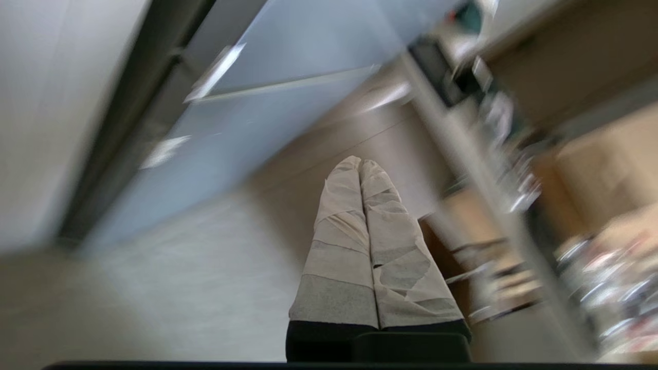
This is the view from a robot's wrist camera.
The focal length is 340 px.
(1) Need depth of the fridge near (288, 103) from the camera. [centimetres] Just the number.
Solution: 69.5
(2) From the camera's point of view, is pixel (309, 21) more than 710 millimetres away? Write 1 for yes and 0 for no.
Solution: 0
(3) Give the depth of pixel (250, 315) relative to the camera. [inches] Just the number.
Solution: 47.8
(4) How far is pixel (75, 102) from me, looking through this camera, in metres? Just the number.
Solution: 0.418
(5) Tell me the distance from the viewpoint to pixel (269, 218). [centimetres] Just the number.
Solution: 146.6
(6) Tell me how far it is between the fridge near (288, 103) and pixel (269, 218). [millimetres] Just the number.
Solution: 847
